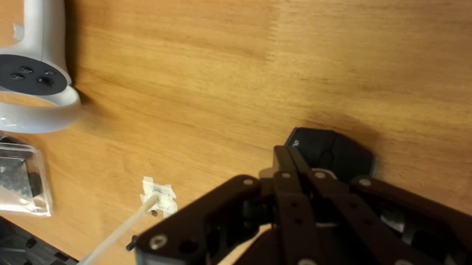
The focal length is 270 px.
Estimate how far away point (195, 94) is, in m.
0.23
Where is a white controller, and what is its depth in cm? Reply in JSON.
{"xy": [33, 122], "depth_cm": 22.3}
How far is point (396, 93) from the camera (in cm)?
16.5
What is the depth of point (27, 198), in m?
0.37
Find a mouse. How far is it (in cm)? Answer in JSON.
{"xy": [339, 155], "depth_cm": 17.0}
